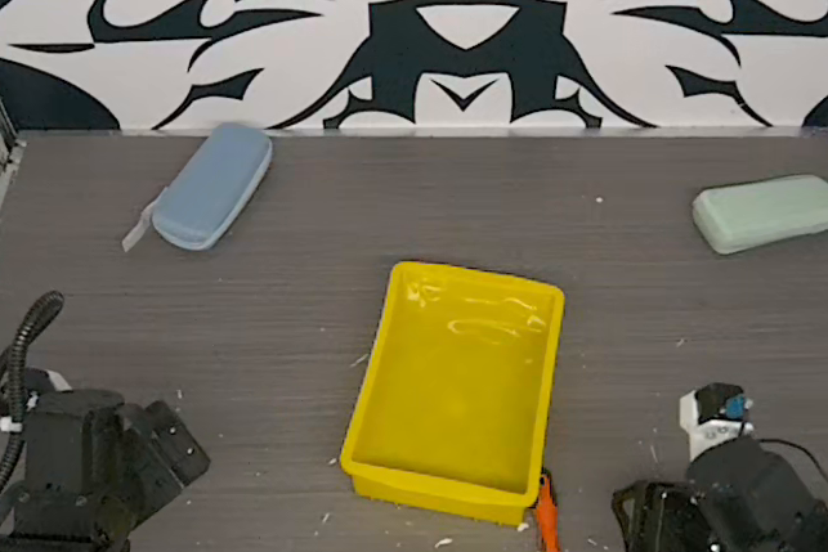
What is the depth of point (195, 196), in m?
1.14
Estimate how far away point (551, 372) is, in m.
0.93
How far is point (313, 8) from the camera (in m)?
1.14
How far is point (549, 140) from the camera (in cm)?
126.0
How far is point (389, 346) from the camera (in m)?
0.96
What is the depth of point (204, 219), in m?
1.12
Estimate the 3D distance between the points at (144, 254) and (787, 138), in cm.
82.6
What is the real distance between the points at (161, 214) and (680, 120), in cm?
66.7
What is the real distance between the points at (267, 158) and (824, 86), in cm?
70.4
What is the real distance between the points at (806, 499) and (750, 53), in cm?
70.0
